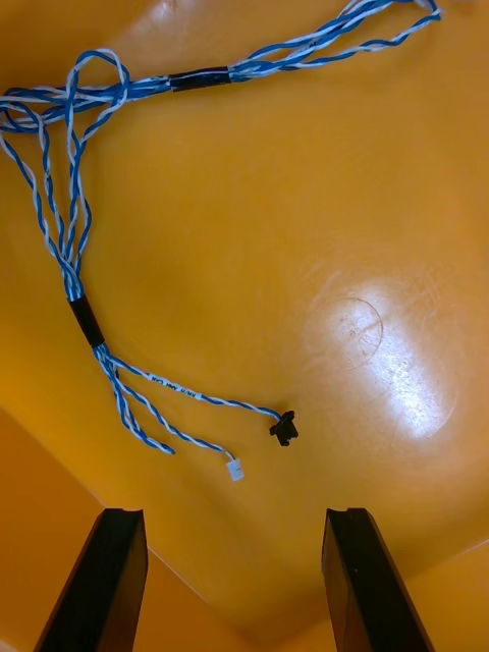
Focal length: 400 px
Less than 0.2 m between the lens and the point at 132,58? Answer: Yes.
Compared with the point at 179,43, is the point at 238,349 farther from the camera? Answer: Yes.
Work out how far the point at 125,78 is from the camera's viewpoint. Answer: Estimated at 0.121 m.
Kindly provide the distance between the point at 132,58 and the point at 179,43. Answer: It comes to 0.015 m.
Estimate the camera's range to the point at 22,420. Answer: That's 0.165 m.
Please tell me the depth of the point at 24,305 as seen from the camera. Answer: The point at 24,305 sits about 0.149 m away.
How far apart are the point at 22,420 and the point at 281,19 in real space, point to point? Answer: About 0.174 m, straight-line.
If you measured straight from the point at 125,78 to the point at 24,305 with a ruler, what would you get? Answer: I'd say 0.086 m.
